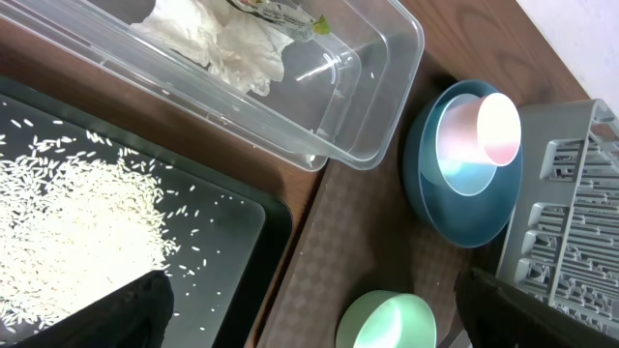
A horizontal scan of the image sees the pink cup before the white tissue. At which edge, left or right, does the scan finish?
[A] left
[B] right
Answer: A
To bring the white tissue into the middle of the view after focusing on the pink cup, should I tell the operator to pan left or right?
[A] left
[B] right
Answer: A
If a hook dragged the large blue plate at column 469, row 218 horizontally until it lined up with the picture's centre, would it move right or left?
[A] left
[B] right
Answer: A
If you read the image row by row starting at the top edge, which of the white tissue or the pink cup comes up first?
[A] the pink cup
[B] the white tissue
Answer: B
